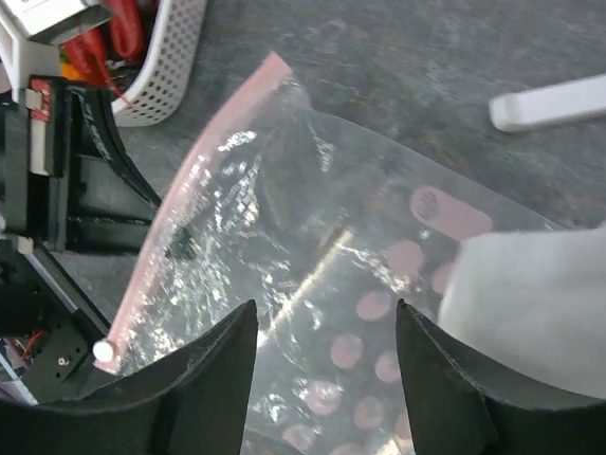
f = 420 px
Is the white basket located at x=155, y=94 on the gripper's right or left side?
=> My answer: left.
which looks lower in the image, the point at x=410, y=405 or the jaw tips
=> In the image, the point at x=410, y=405 appears lower than the jaw tips.
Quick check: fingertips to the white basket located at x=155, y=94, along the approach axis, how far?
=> 31.9 cm more.
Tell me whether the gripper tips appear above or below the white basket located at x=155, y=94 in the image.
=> In the image, the gripper tips are below the white basket located at x=155, y=94.
